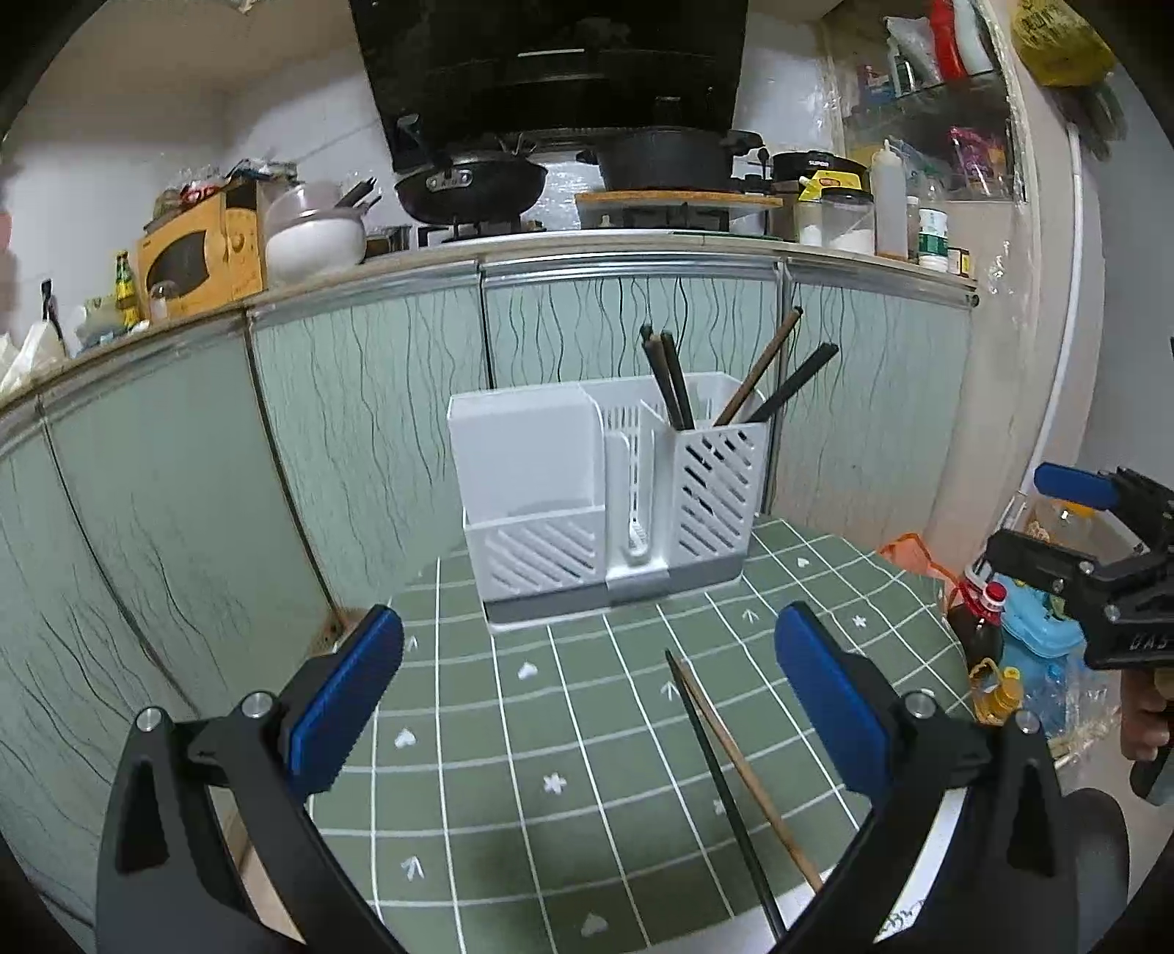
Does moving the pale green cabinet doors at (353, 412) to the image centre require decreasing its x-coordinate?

no

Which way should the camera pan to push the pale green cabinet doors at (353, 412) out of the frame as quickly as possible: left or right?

right

